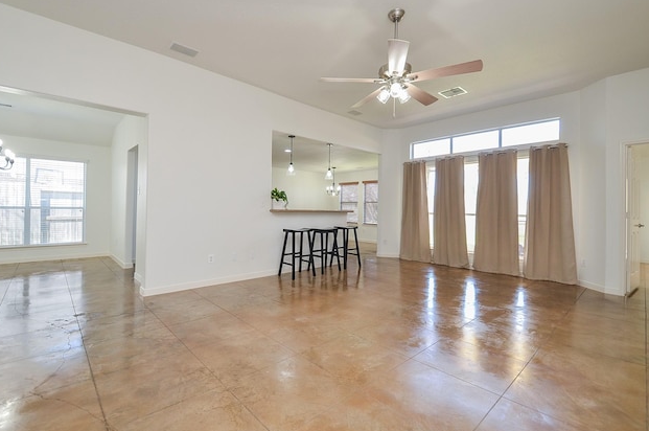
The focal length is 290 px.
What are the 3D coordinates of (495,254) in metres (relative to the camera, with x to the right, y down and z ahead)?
(3.15, 0.72, 5.34)

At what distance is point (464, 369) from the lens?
2052mm

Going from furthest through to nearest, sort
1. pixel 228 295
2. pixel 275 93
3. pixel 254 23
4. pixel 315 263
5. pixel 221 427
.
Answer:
pixel 315 263
pixel 275 93
pixel 228 295
pixel 254 23
pixel 221 427

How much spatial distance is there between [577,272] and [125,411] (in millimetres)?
5898

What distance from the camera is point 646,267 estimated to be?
6.09 metres

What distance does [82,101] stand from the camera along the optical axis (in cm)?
313

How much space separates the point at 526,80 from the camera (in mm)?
4310

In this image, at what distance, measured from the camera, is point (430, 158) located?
20.9ft

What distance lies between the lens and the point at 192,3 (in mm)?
2739

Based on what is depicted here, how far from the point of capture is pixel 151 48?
137 inches

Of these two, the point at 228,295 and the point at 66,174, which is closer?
the point at 228,295

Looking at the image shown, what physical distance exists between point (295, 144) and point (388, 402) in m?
6.02

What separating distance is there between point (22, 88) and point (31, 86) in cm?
8

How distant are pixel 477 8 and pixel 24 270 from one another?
7.56 m

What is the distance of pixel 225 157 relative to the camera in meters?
4.21

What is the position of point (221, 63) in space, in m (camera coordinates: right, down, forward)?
(-1.38, -2.02, 3.82)

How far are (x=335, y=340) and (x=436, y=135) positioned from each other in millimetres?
5242

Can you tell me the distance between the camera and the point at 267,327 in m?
2.71

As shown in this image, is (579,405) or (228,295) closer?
(579,405)

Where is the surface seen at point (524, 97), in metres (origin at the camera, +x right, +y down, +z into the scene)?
(3.37, -1.99, 4.94)

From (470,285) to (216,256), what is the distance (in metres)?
3.86

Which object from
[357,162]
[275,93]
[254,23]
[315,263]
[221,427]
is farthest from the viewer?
[357,162]
